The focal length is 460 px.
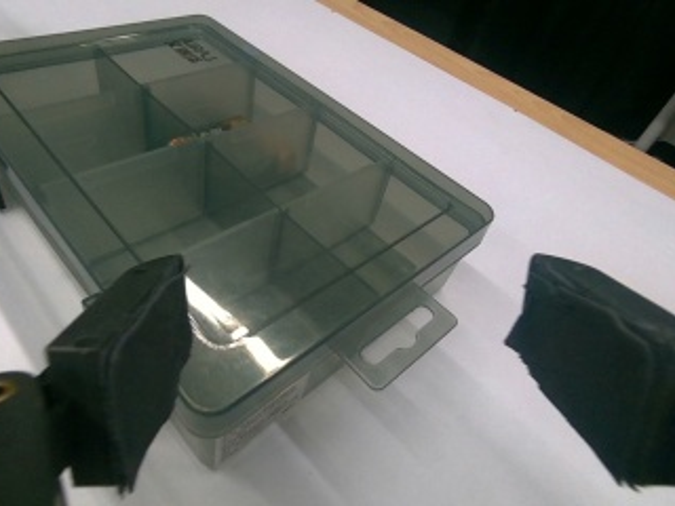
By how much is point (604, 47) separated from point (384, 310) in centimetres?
202.8

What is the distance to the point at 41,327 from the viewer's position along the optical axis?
0.513ft

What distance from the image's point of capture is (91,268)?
12.1 centimetres

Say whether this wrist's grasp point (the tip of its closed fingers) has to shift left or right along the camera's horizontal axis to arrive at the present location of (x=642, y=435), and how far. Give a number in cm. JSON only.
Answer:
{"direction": "right", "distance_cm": 4.0}

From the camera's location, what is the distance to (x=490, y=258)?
233mm

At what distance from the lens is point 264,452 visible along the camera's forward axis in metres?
0.145

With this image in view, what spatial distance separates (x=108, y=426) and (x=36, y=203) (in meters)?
0.108

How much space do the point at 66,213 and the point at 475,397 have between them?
0.513ft

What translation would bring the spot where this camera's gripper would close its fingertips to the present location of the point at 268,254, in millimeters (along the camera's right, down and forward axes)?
(-26, -6, 39)

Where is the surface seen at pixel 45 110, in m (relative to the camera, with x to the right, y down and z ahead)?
(-0.116, -0.056, 0.175)

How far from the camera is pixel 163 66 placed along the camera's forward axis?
24.9 centimetres

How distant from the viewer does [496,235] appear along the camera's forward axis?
248 millimetres

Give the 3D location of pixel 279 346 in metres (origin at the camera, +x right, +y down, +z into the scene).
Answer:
(-0.015, 0.024, 0.119)

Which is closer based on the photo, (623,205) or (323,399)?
(323,399)

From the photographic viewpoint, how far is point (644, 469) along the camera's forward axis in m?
0.068

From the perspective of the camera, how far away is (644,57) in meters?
1.697

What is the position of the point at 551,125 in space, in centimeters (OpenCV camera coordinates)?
(18.2, -10.9, 39.9)

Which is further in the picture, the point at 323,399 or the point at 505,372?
the point at 505,372

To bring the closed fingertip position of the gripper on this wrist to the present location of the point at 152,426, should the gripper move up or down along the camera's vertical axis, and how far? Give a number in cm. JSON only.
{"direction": "down", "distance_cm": 2.1}

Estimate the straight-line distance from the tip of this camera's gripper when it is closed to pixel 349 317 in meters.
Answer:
0.022

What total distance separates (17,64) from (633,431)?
253 mm

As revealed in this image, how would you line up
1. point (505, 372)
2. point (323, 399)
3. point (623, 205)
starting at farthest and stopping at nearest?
point (623, 205), point (505, 372), point (323, 399)

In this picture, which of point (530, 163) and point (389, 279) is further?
point (530, 163)

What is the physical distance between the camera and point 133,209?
0.176 meters

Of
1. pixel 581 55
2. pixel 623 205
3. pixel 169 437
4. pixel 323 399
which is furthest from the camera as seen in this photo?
pixel 581 55

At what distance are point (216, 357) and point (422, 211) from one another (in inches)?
4.04

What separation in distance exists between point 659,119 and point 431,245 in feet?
5.130
